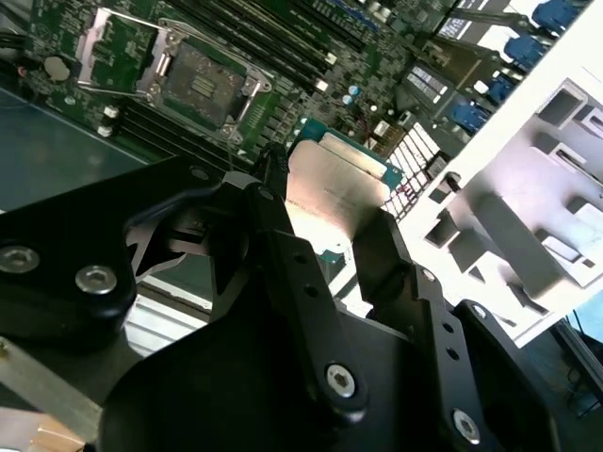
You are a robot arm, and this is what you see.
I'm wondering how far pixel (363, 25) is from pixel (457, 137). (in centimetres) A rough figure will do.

Around 14 centimetres

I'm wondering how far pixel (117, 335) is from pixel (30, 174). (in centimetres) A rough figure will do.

Around 26 centimetres

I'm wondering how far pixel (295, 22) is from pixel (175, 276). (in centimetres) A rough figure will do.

Around 22 centimetres

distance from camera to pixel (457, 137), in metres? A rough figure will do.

Around 0.22 metres

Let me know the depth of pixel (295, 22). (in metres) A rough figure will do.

Around 0.30 metres

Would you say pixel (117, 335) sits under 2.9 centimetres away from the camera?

Nope

